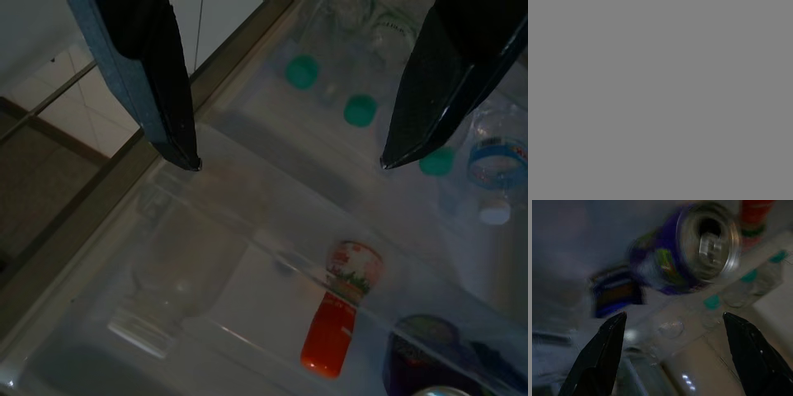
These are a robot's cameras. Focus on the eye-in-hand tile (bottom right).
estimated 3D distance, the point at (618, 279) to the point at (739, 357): 17cm
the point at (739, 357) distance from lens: 9cm
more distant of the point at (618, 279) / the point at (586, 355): the point at (618, 279)
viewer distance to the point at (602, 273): 22cm
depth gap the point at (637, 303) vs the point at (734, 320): 11cm
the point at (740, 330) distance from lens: 9cm
